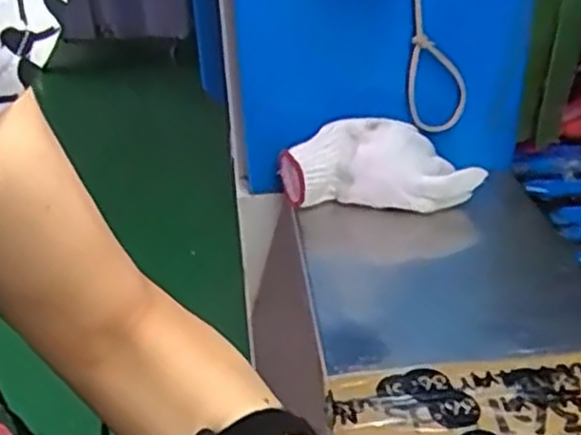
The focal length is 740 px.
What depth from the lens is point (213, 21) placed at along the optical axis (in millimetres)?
789

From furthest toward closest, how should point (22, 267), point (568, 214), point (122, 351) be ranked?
1. point (568, 214)
2. point (122, 351)
3. point (22, 267)

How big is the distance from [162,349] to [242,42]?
407 millimetres

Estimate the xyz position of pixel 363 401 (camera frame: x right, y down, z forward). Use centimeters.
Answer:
(5.0, 12.5, 50.5)

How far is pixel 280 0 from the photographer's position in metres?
0.70

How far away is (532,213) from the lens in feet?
2.35

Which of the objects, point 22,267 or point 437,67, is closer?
point 22,267

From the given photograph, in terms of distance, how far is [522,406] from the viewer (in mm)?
498

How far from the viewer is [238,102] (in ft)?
2.48

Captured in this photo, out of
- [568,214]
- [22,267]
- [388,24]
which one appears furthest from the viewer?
[568,214]

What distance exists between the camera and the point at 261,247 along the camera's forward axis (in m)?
0.80

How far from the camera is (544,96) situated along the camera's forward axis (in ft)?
2.66

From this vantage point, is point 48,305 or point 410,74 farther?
point 410,74

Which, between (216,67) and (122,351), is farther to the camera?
(216,67)

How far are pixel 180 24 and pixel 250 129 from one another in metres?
2.13

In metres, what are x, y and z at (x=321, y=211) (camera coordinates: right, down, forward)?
(0.031, -0.006, 0.727)

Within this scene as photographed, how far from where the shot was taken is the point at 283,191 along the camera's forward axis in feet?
2.46

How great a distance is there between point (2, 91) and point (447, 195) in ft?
1.64

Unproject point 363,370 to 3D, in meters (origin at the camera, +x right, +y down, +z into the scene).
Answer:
(0.052, 0.110, 0.529)

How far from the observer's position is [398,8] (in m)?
0.67

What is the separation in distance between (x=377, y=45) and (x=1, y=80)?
1.613 ft

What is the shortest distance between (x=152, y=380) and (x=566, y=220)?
51.2 cm
